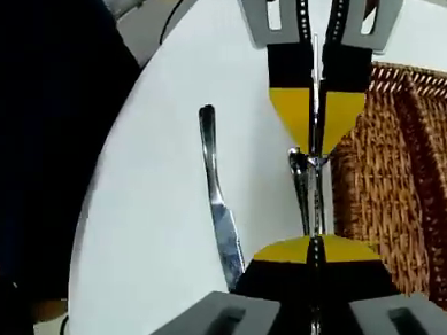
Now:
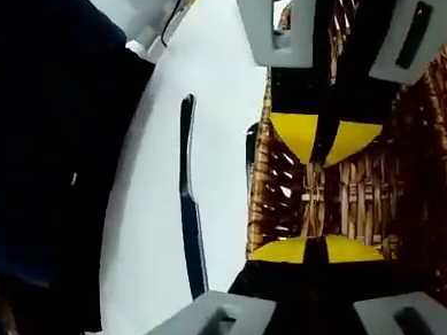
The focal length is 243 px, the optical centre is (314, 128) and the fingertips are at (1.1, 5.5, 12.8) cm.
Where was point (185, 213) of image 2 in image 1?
[218, 219]
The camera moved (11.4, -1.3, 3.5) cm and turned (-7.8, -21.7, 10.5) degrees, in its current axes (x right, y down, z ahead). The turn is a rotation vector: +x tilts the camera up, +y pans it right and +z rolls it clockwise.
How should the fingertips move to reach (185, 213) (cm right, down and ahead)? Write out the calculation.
Same point in image 1: (218, 219)
Lens distortion: too large to triangulate
Estimated depth ≈ 17.2 cm
Right of the camera ≈ -10.7 cm
Down from the camera ≈ 7.2 cm
Offset = (right, down, depth) − fingertips = (-10.7, 7.2, 17.2) − (1.1, 5.5, 12.8) = (-11.8, 1.7, 4.4) cm
Between the fingers? no
